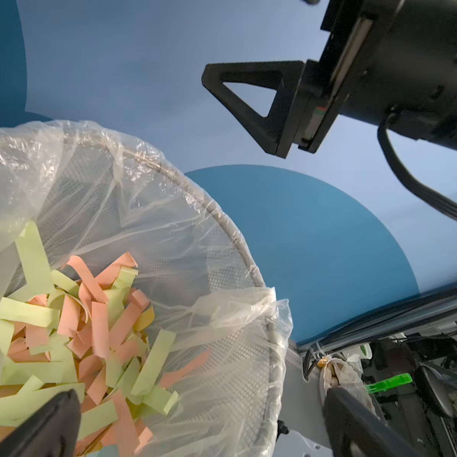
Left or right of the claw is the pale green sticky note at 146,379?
left
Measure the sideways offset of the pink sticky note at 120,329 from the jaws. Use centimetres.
left 9.8 cm
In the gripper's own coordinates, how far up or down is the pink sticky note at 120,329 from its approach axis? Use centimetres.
down 13.2 cm
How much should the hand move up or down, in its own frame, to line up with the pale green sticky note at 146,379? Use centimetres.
down 16.1 cm
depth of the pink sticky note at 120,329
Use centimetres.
around 29.9 cm
